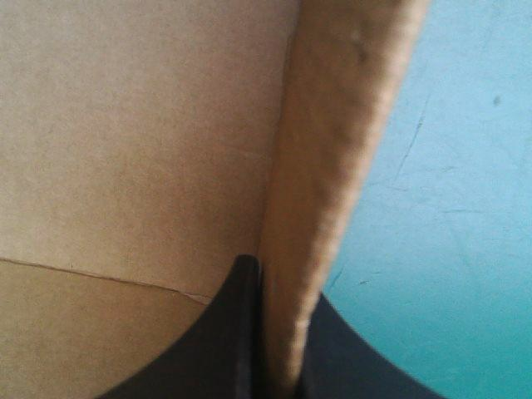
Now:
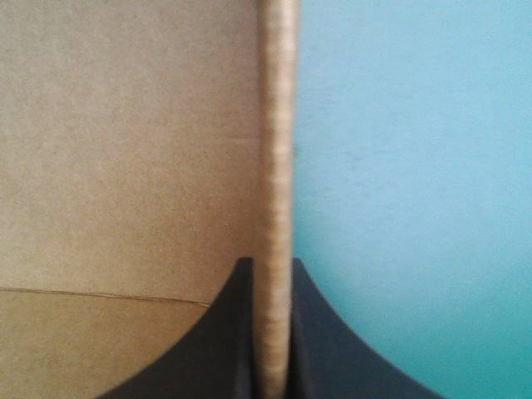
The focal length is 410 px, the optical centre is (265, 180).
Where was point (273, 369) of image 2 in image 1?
moved
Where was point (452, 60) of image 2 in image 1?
out of view
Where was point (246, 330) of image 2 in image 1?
on the gripper
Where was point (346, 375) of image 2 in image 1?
on the gripper
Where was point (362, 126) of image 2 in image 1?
out of view
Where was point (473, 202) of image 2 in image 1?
out of view
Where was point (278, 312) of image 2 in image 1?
moved
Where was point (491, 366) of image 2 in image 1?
out of view
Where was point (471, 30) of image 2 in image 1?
out of view
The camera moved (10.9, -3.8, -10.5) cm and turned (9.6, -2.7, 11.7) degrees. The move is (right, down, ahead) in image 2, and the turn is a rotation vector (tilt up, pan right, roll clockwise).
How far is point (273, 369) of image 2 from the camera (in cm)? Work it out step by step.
Match in image 1: it moved, so can't triangulate
Depth by eye: about 7.9 cm
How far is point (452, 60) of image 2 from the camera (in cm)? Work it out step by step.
Match in image 1: out of view, so can't triangulate
Depth by eye: about 30.2 cm
